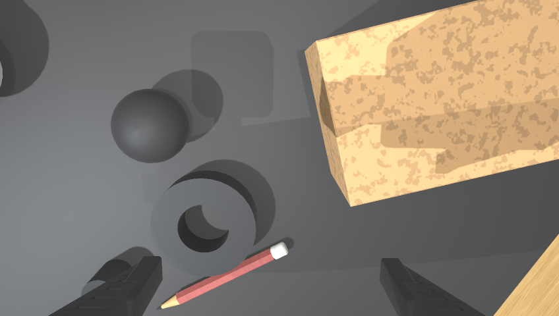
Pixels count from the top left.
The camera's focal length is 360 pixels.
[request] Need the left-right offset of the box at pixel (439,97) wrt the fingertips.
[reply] 75 mm right
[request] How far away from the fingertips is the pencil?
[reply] 135 mm
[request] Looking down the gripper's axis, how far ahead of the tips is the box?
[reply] 54 mm
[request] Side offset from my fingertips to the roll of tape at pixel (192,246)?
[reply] 52 mm left
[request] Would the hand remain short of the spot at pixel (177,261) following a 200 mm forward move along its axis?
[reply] no
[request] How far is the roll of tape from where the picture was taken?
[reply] 230 mm
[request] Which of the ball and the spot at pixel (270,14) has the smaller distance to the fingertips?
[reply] the ball
